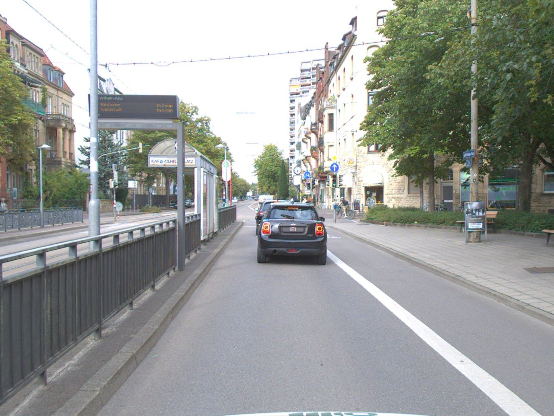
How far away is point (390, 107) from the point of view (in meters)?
30.0

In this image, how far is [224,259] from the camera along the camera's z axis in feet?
46.2

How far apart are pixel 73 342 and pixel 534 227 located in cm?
1818

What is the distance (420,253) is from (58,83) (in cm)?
6135

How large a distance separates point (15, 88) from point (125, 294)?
42.8 metres

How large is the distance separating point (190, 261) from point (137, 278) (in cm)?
503

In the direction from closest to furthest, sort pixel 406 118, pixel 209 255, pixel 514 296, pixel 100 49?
pixel 100 49 → pixel 514 296 → pixel 209 255 → pixel 406 118

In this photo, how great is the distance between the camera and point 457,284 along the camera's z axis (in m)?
10.5

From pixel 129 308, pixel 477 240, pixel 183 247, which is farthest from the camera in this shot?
pixel 477 240

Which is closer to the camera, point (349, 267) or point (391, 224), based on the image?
point (349, 267)

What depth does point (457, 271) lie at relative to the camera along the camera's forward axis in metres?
11.6

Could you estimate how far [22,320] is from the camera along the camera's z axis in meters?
3.79

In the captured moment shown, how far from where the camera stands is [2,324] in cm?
348

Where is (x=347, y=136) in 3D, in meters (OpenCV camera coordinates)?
(7.00, -6.76, 55.11)

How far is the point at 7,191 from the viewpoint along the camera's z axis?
52770 mm

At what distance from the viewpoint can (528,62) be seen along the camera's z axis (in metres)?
11.2

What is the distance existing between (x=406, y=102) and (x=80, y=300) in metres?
22.7

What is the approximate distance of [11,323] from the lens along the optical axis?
3.59m

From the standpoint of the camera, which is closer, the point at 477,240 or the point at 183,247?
the point at 183,247

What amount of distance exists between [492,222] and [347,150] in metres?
34.6

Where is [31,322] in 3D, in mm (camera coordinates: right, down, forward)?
(-1684, 751, 3933)

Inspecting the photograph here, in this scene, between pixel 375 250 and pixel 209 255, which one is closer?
pixel 209 255

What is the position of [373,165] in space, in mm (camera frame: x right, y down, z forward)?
(8468, -3545, 48501)
